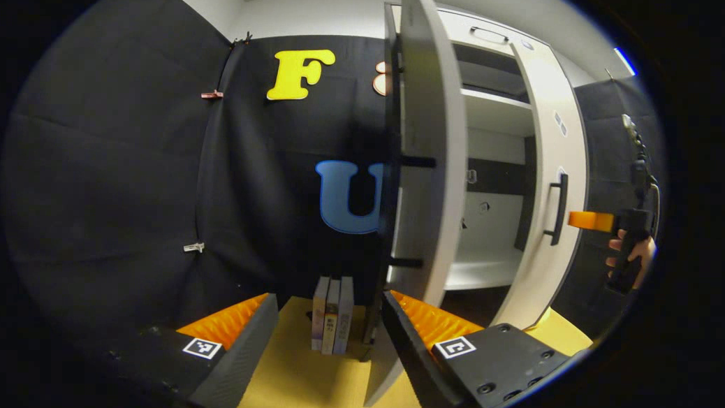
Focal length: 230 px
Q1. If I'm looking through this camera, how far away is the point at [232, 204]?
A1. 0.79 m.

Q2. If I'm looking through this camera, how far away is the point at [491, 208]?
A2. 0.66 m.

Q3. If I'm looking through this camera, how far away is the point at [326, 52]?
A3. 0.78 m.

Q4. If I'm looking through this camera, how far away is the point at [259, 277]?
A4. 0.86 m.

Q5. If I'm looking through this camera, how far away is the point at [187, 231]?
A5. 0.65 m.

